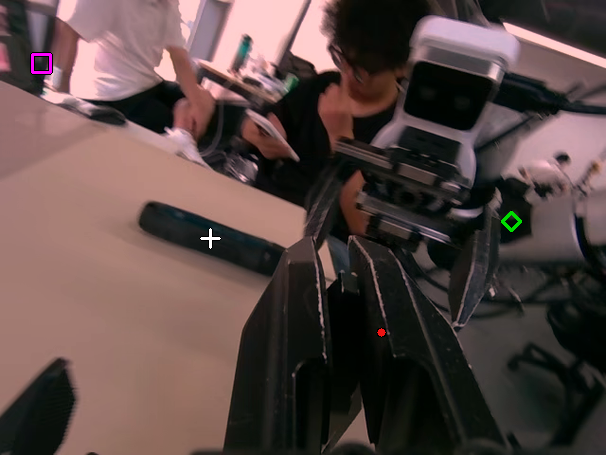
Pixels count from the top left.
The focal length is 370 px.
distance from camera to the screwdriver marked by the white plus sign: 0.404 m
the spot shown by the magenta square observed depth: 0.948 m
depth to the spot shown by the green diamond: 0.358 m
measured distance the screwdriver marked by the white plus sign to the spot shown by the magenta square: 0.895 m
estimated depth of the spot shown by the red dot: 0.061 m
